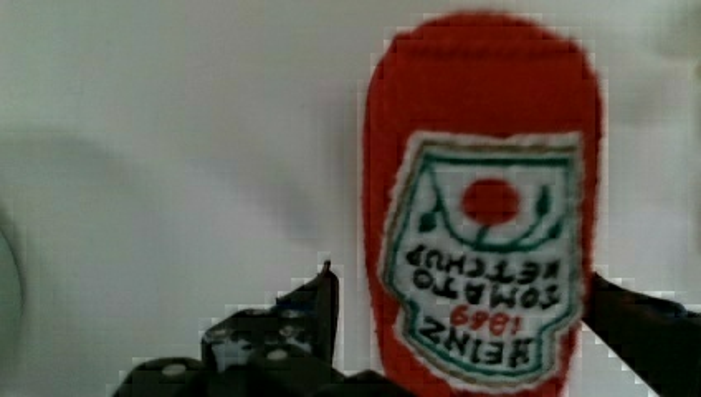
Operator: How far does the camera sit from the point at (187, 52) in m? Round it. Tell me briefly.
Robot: Around 0.18 metres.
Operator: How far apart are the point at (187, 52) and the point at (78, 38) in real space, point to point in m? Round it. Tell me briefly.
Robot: Looks like 0.04 metres.
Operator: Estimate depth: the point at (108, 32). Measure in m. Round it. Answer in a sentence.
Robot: The point at (108, 32) sits about 0.18 metres away.
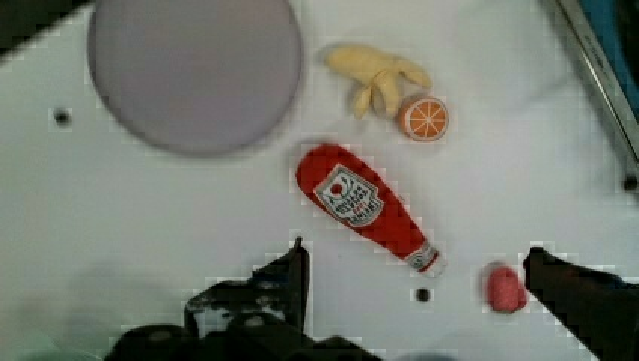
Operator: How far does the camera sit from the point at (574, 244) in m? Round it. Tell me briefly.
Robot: Around 0.54 metres.
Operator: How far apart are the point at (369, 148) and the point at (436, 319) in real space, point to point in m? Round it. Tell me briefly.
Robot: Looks like 0.21 metres.
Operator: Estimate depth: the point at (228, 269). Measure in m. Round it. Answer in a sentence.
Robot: The point at (228, 269) sits about 0.53 metres away.
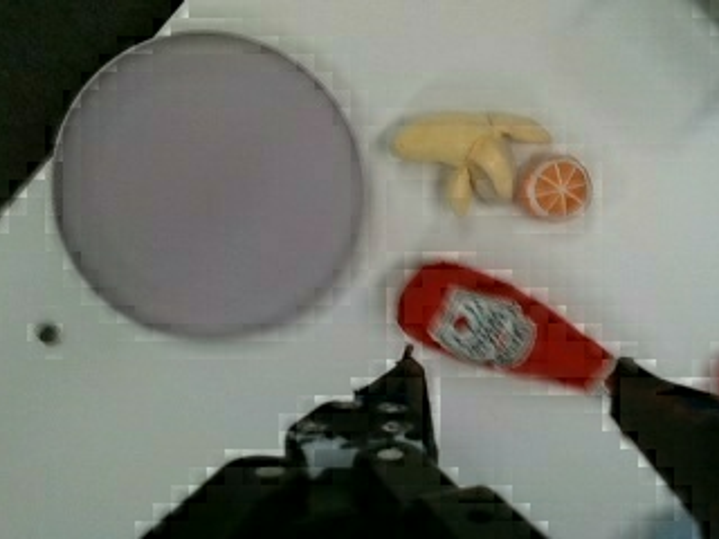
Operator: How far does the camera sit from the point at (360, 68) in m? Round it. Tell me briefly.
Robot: Around 0.54 metres.
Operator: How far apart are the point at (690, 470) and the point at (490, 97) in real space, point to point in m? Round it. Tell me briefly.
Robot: Looks like 0.44 metres.
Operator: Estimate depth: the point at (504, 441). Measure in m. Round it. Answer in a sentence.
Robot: The point at (504, 441) sits about 0.55 metres away.
